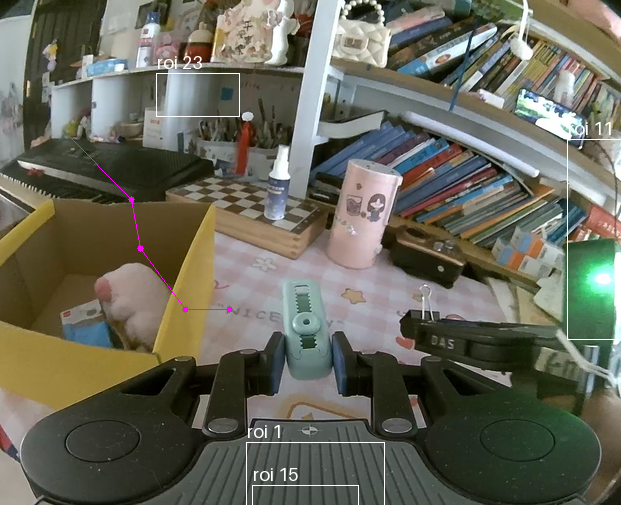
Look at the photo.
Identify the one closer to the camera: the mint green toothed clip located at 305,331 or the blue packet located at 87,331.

the mint green toothed clip

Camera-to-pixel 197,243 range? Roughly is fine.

approximately 24 cm

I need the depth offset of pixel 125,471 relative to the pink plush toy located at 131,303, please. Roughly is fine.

approximately -20 cm

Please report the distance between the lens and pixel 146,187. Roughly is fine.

approximately 52 cm

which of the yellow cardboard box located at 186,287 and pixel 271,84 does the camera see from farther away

pixel 271,84

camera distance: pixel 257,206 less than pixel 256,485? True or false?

false

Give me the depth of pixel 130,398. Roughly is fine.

approximately 6 cm

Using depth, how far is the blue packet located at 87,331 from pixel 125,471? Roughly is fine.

approximately 24 cm

